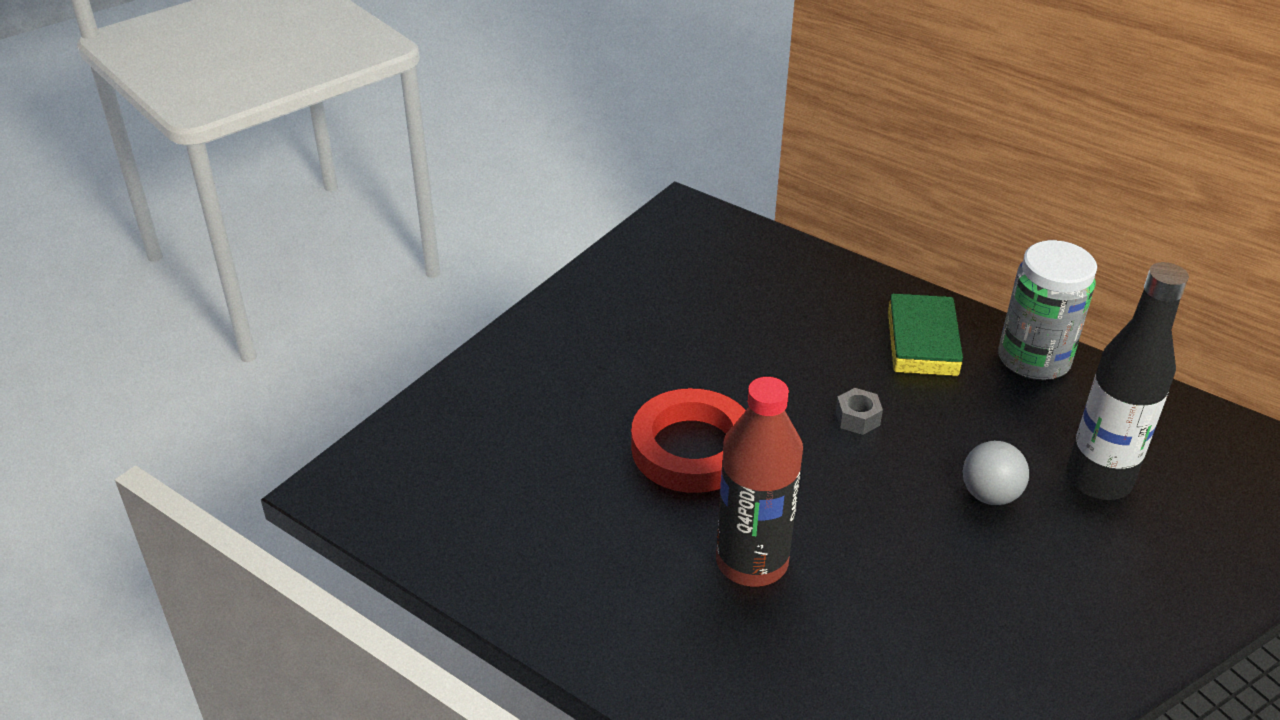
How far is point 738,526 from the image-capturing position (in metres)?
1.040

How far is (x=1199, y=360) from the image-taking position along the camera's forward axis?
1.578 metres

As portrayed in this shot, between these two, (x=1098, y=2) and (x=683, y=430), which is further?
(x=1098, y=2)

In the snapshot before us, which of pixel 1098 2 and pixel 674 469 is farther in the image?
pixel 1098 2

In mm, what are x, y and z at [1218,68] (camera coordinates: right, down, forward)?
(617, -311, 1377)

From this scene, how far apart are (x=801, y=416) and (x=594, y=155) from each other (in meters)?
1.610

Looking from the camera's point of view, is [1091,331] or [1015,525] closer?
[1015,525]

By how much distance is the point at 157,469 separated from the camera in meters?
2.036

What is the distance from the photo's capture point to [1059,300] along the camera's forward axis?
1210mm

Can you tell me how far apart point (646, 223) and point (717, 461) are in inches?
16.28

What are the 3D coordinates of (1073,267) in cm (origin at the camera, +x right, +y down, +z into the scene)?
(40.8, -8.7, 121.4)

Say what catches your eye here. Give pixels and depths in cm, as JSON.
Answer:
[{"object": "bottle", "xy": [1129, 391], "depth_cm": 107.8}]

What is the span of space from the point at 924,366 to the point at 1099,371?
8.23 inches

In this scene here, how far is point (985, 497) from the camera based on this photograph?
3.704 feet

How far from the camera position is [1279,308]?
148.0 cm

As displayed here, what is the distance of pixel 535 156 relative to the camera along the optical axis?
9.012 feet

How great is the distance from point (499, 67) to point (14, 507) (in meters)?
1.542

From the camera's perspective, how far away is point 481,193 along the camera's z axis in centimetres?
263.8
